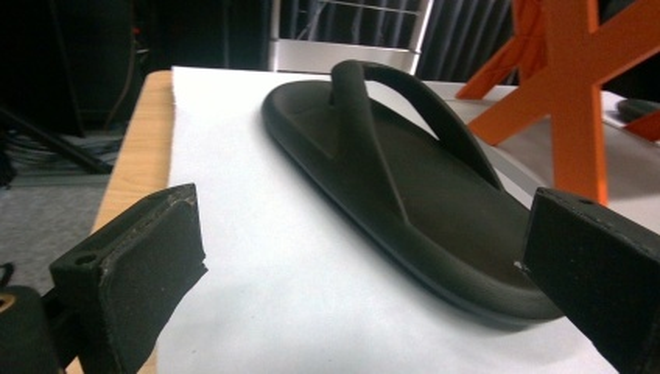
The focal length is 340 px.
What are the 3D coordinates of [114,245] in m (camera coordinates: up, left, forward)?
(-0.011, 0.039, 0.061)

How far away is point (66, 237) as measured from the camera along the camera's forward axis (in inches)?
37.33

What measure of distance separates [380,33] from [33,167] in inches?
62.78

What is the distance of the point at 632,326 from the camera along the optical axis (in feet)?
0.21

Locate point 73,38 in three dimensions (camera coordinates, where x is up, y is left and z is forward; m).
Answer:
(0.569, 0.978, 1.278)

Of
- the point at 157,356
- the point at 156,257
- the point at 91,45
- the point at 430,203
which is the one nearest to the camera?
the point at 156,257

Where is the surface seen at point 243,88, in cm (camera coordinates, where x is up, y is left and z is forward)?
(10.7, 9.3, 36.3)

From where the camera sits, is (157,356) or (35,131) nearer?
(157,356)

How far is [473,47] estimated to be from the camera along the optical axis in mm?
2040

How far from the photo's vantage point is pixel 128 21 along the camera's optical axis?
4.246 ft

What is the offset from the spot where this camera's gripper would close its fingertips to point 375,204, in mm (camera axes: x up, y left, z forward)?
(-2, -15, 65)

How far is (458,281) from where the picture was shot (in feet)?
0.49

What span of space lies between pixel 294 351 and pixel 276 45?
1566mm

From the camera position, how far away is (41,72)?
50.38 inches

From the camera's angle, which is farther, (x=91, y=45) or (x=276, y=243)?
(x=91, y=45)

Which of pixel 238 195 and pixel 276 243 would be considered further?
pixel 238 195

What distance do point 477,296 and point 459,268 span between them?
13 millimetres

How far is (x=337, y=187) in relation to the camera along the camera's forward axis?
19.8cm

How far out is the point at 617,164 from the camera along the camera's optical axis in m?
0.32

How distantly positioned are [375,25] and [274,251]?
1.79 metres

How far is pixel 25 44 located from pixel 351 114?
1580mm

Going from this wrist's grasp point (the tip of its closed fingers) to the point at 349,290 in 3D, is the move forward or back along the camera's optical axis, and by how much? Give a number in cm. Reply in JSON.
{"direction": "forward", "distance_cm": 4.6}

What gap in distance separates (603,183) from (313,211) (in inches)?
7.35

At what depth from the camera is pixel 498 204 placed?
21.2 centimetres

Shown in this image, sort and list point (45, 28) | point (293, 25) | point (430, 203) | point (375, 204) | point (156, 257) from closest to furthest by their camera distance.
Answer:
point (156, 257) < point (375, 204) < point (430, 203) < point (45, 28) < point (293, 25)

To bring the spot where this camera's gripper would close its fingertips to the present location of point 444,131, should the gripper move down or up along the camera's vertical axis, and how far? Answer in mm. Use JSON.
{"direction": "up", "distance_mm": 51}

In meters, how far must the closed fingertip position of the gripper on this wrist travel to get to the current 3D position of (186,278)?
0.06
